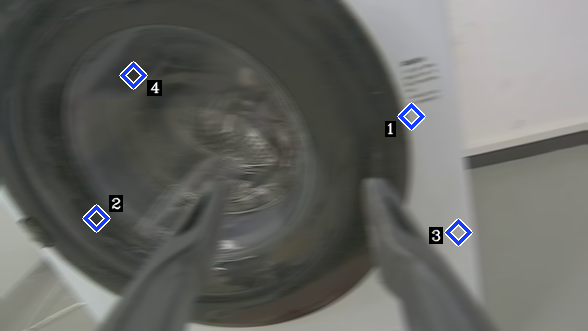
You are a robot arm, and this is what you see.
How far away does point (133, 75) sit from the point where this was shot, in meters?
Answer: Around 0.428m.
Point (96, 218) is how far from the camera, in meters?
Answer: Roughly 0.468m from the viewpoint.
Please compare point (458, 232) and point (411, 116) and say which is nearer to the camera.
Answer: Point (411, 116) is nearer.
